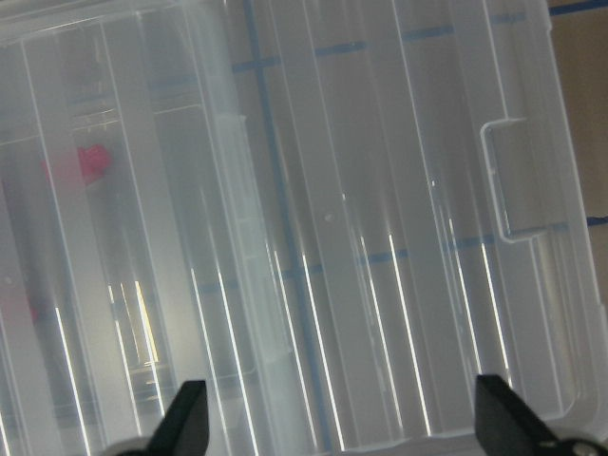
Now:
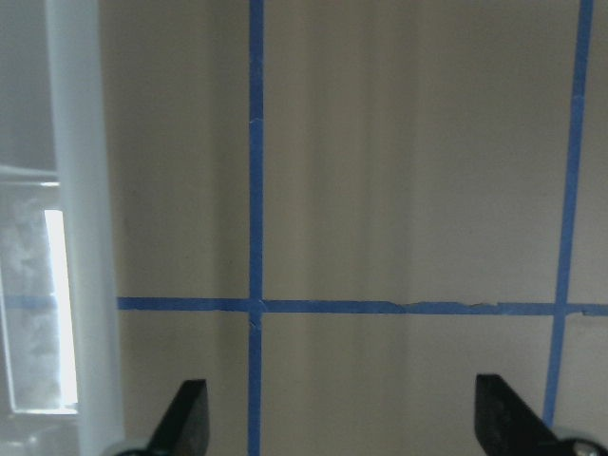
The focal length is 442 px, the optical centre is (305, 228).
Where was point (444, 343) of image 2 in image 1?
out of view
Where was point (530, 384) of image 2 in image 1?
out of view
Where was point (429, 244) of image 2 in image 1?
out of view
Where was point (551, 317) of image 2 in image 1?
out of view
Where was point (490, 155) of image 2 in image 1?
out of view
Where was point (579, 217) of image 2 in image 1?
out of view
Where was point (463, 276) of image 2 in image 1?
out of view
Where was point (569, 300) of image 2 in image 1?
out of view
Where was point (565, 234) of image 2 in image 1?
out of view
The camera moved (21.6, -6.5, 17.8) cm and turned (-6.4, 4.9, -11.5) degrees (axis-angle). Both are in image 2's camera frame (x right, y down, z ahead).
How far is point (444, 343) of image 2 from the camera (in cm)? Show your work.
Same point in image 1: out of view, so can't triangulate
Estimated depth ≈ 34.9 cm
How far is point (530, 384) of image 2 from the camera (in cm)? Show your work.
Same point in image 1: out of view, so can't triangulate
Estimated depth ≈ 35.8 cm
